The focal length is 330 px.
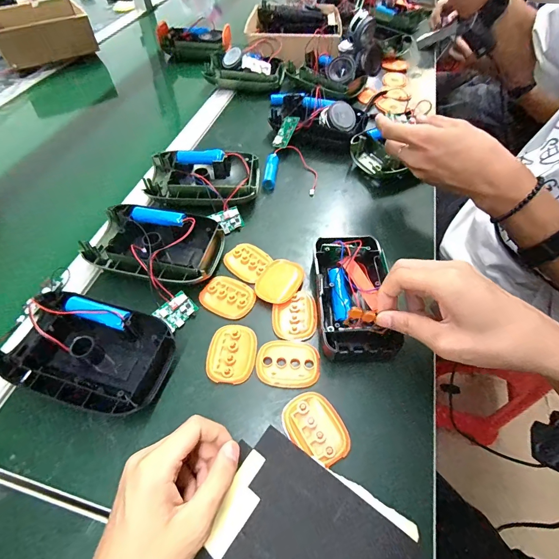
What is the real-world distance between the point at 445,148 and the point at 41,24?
893 mm

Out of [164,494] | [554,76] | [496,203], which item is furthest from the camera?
[554,76]

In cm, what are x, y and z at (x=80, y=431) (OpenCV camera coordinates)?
(-18.2, 13.9, 30.1)

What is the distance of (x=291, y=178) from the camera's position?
1.701 ft

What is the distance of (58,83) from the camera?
79.3cm

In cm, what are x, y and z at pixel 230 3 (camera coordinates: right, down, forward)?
(-24.3, -138.3, 165.9)

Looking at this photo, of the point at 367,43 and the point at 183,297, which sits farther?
the point at 367,43

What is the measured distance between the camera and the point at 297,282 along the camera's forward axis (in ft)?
1.271

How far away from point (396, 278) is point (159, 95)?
121.4 centimetres

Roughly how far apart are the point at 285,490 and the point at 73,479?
0.182 meters

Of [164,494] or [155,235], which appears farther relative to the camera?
[155,235]

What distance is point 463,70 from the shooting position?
35.45 inches

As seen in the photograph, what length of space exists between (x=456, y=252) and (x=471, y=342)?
455 millimetres

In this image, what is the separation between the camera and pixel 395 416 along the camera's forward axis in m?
0.308

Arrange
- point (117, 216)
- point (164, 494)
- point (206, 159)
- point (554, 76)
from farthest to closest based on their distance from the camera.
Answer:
point (554, 76), point (206, 159), point (117, 216), point (164, 494)

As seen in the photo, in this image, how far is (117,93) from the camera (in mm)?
880

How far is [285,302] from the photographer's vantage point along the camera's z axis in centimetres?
37.2

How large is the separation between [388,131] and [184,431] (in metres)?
0.386

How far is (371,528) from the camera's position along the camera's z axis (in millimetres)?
252

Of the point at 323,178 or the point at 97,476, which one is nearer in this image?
the point at 97,476

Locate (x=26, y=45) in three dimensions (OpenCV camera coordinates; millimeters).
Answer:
(-555, -514, 728)

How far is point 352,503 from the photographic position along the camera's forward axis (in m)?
0.261

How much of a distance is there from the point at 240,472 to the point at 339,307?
0.181 m
